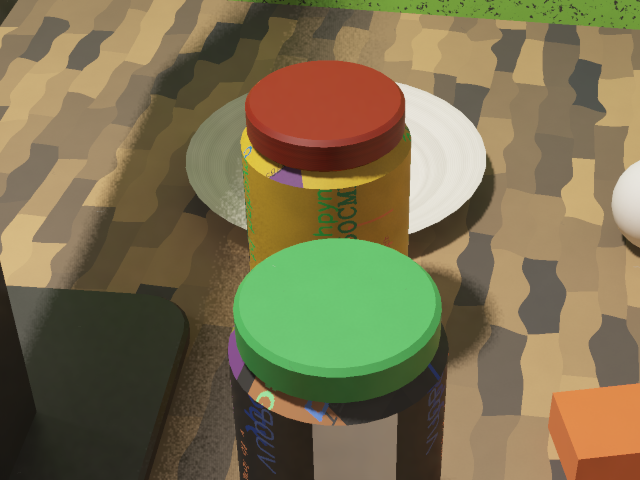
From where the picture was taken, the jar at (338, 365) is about 36 centimeters away.
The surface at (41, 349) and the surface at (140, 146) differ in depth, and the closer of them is the surface at (41, 349).
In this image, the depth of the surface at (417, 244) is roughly 62 centimeters.
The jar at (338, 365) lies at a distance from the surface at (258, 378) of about 3 centimeters.
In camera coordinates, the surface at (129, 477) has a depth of 49 centimeters.
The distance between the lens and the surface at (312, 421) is 37 centimeters.
